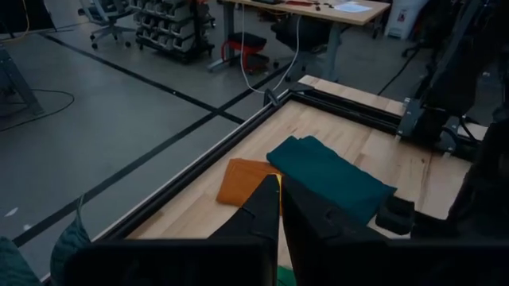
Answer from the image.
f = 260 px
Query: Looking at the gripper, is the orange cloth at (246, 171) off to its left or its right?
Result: left
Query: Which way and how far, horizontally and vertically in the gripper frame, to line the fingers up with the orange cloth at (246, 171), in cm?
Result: 3.0 to the left, then 17.7 down
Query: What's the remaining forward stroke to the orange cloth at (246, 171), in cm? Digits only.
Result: 38.2
